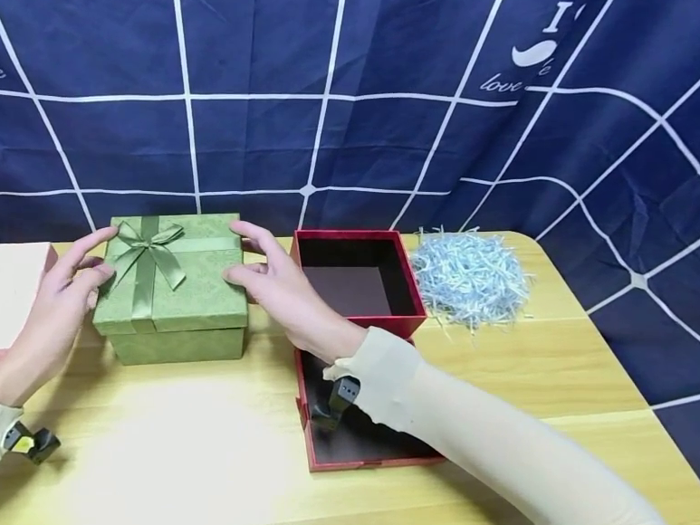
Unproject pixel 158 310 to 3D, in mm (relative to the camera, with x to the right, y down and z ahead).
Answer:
(-188, 53, 393)

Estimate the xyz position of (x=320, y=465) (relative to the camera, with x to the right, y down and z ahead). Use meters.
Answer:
(-0.032, 0.236, 0.457)

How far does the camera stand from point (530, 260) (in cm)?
76.2

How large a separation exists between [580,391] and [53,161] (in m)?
0.740

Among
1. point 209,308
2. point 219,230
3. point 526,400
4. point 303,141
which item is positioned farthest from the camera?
point 526,400

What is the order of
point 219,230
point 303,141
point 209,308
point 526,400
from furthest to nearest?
point 526,400
point 303,141
point 219,230
point 209,308

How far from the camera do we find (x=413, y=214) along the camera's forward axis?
26.74 inches

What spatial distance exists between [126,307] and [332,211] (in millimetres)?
359

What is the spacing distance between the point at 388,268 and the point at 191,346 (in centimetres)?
30.9

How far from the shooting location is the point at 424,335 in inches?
24.67

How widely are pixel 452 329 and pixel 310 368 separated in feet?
0.775

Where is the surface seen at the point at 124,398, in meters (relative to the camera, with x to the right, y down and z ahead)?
(-0.264, 0.180, 0.468)

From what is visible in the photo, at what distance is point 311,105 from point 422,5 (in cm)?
15.1

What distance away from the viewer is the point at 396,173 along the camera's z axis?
0.597 metres

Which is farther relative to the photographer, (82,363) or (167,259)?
(82,363)

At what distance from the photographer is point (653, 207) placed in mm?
578

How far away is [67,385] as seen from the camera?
1.500 feet

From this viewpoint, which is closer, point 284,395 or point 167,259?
point 167,259

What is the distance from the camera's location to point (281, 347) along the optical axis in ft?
1.833

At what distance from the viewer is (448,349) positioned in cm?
61.7

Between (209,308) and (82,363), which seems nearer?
(209,308)

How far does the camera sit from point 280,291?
39.2cm

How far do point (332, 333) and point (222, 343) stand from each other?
6.38 inches
